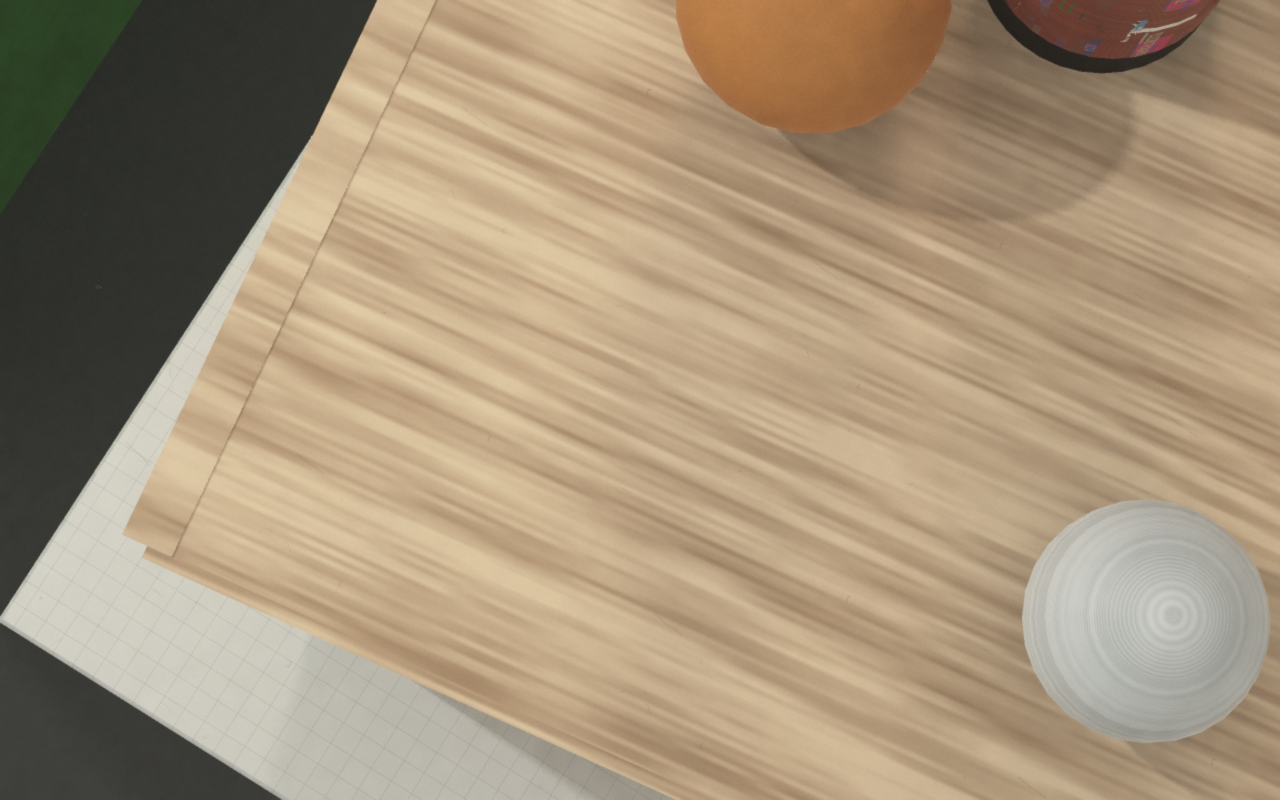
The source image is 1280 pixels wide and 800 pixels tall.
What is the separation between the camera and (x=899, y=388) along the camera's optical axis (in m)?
0.647

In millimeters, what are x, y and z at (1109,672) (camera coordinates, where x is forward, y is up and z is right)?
(582, -67, 115)

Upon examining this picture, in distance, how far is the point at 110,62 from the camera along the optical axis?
1728 millimetres

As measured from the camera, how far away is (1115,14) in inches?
23.90

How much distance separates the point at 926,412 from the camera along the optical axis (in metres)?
0.646

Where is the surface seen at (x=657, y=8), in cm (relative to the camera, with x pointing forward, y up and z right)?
(66.1, 10.9, 0.5)

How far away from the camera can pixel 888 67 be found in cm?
60.5

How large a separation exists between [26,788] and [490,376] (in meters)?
1.117

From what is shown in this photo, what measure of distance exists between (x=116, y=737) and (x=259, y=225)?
0.702 metres

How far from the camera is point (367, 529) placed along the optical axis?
641mm

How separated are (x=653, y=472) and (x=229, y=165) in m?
1.132

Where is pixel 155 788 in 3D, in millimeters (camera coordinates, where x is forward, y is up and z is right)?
(1657, -272, -339)

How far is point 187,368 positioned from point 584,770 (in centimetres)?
25.1

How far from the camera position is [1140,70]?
660 mm

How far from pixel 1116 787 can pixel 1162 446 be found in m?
0.093

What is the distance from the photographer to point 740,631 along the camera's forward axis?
25.11 inches

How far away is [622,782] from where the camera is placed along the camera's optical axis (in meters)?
1.034

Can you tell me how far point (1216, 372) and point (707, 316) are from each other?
14.0 cm
